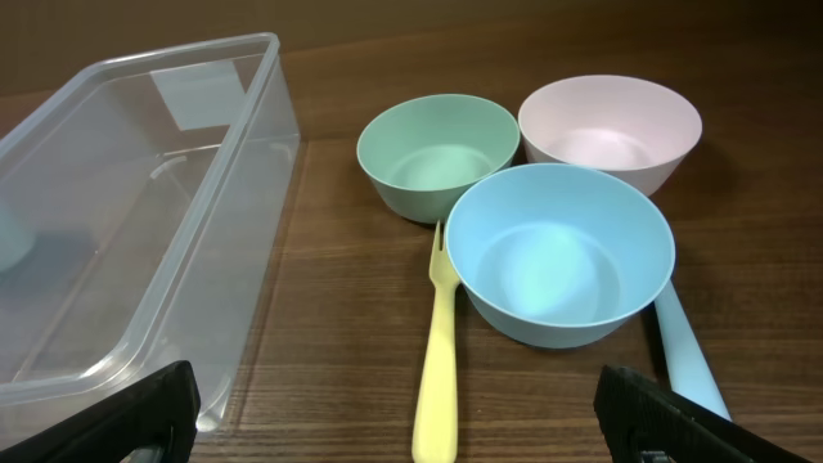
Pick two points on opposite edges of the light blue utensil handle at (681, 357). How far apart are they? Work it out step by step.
Physical size ≈ 2.0 cm
Opposite edges: (666, 364), (701, 349)
Size in the image = √((701 − 666)² + (364 − 349)²) = 38 px
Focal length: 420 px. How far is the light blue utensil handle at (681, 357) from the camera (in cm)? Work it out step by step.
Distance = focal length × physical size ÷ size in the image = 420 × 2.0 ÷ 38 = 22.1 cm
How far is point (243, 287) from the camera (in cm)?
26.6
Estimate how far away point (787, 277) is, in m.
0.241
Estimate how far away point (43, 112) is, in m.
0.319
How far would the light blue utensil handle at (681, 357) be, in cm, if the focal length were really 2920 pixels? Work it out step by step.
Distance = focal length × physical size ÷ size in the image = 2920 × 2.0 ÷ 38 = 153.7 cm
